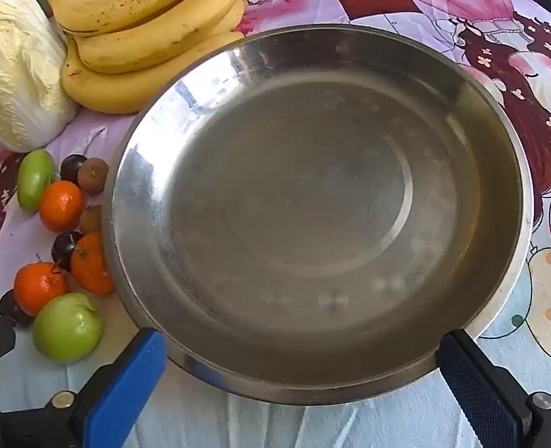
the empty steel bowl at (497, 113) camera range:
149 mm
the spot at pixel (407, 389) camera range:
125 mm
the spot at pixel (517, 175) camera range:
134 mm
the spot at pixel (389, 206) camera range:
172 mm
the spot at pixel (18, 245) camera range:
216 mm
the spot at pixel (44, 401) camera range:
152 mm
